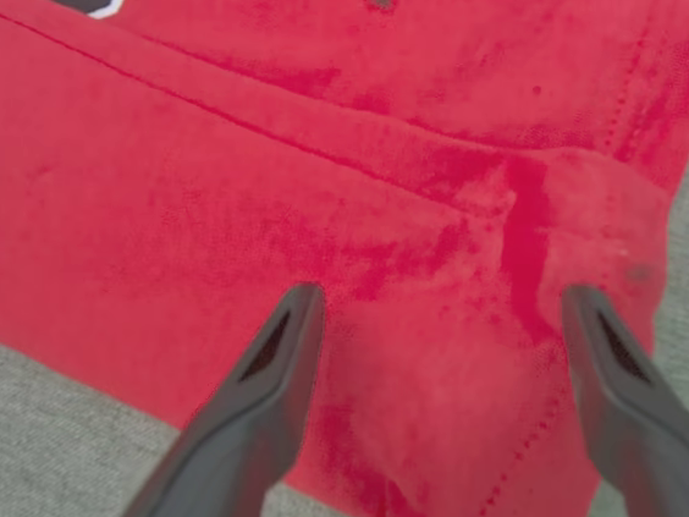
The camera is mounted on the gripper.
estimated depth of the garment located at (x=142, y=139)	15.4 cm
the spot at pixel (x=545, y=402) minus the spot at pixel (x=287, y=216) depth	-2.5 cm
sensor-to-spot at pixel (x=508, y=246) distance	12.3 cm
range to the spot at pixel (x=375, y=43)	14.4 cm
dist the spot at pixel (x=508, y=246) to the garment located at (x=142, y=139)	9.2 cm
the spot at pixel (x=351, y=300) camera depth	13.2 cm
